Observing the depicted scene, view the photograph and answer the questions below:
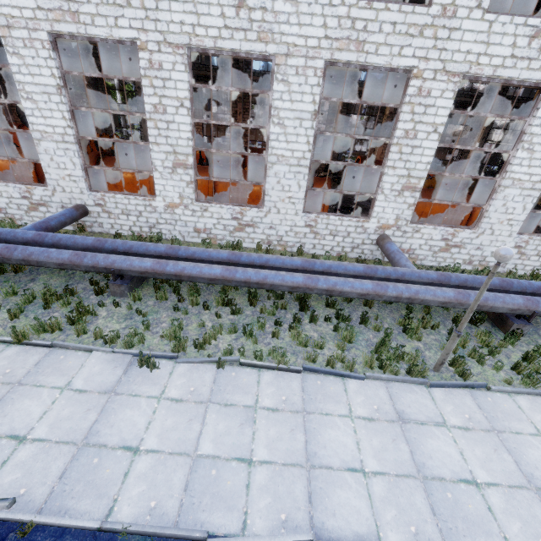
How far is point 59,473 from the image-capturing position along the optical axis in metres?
4.36

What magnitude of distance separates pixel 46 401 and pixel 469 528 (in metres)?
7.76

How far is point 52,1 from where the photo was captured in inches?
328

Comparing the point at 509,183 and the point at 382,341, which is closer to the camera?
the point at 382,341

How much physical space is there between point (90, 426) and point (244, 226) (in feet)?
28.0

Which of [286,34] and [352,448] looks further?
[286,34]

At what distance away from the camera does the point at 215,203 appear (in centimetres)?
1141

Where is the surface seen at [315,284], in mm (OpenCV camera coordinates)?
(1305, 403, 7809)

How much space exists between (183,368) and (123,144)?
28.9 metres

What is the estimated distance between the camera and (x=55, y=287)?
8.48 metres

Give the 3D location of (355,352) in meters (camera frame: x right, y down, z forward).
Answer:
(2.27, 2.18, 7.23)

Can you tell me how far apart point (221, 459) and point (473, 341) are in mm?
7692

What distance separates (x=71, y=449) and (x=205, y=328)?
11.8ft

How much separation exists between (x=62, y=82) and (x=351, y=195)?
57.2ft

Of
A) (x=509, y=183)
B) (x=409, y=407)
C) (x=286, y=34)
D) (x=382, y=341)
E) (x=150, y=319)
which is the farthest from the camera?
(x=509, y=183)

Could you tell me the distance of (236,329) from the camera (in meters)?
7.34

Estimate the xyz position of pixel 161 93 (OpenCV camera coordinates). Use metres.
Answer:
(-3.81, -6.16, 9.41)

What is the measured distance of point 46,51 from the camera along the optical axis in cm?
898

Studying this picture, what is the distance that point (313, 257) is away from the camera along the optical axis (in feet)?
37.9

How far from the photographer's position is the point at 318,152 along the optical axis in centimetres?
4456

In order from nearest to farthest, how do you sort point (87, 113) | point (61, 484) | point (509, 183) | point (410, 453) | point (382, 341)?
point (61, 484)
point (410, 453)
point (382, 341)
point (509, 183)
point (87, 113)

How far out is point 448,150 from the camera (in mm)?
52938

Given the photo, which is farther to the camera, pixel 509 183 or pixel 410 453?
pixel 509 183
